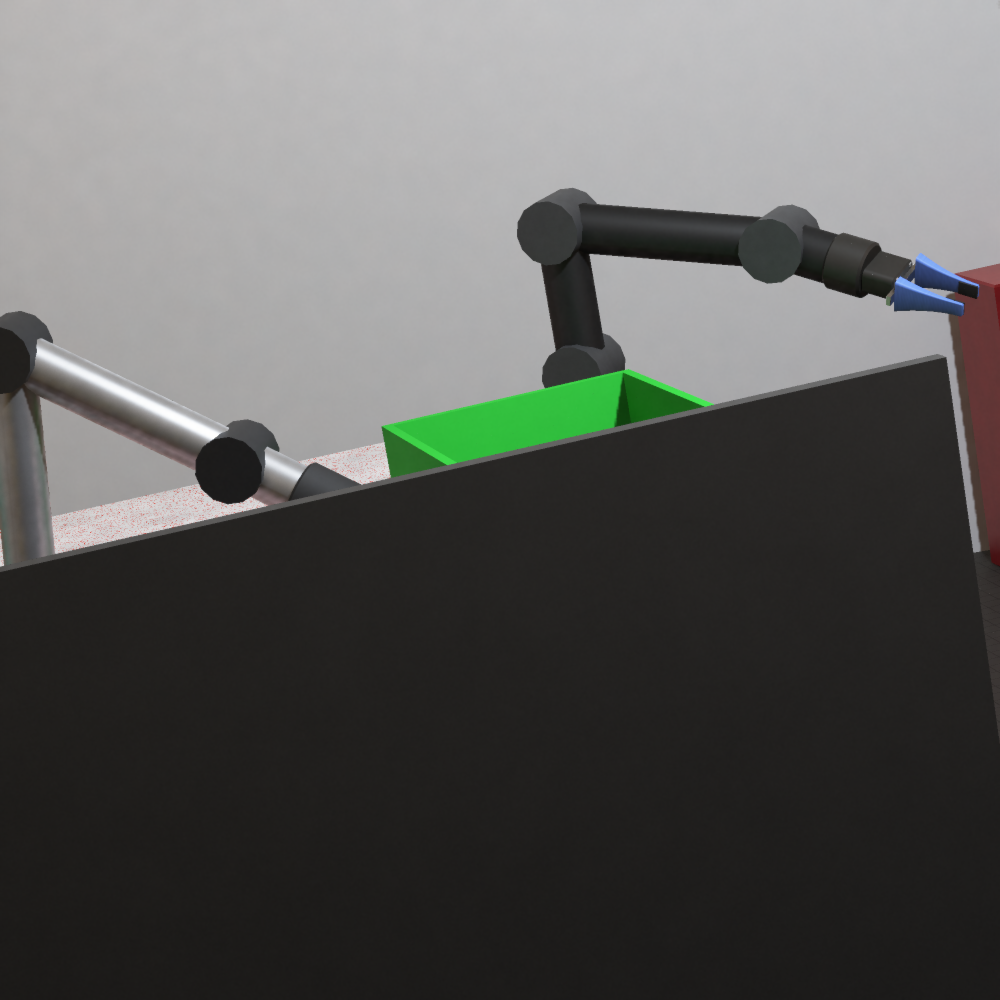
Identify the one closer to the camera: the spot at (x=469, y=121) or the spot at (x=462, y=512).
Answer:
spot at (x=462, y=512)
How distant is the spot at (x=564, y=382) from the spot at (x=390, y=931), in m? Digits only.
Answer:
1.12
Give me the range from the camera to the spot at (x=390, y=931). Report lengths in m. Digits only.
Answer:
2.79
